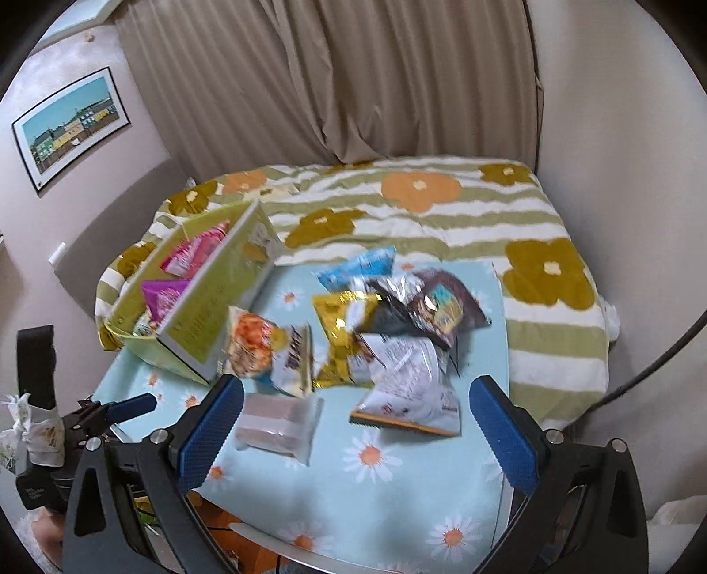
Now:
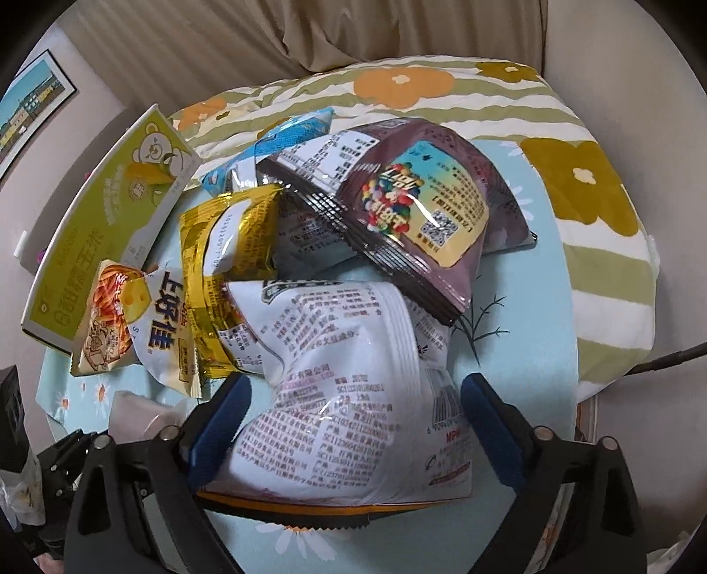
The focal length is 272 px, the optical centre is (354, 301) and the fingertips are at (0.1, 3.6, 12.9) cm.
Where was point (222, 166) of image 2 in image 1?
[341, 275]
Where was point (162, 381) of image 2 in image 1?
[285, 388]
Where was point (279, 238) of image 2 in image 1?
[373, 318]
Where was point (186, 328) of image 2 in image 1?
[303, 360]
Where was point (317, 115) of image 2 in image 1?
[387, 252]
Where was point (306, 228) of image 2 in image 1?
[386, 314]
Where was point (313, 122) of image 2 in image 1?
[386, 258]
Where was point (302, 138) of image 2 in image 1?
[385, 270]
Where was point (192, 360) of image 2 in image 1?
[306, 378]
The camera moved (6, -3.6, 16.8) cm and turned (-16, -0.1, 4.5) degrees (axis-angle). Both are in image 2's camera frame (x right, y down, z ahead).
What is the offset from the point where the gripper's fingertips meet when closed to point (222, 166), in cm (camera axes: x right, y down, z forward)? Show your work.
Same point in image 1: (341, 275)
Lens distortion: too large to triangulate
Depth by eye: about 14.0 cm
Right of the camera: about -8.2 cm
Down from the camera: about -8.5 cm
From the fingertips = (right, down, depth) - fingertips = (-8.2, -8.5, 14.0) - (0.1, 3.6, 12.9) = (-8.3, -12.1, 1.1) cm
Is that point where the fingertips would close? no
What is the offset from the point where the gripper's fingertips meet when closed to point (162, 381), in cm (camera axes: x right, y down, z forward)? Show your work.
Same point in image 1: (285, 388)
Lens distortion: too large to triangulate
Depth by eye: about 14.9 cm
Right of the camera: about -13.4 cm
Down from the camera: about 5.5 cm
From the fingertips = (right, down, depth) - fingertips = (-13.4, 5.5, 14.9) - (0.1, 3.6, 12.9) = (-13.5, 1.9, 2.0) cm
Is that point where the fingertips would close? no
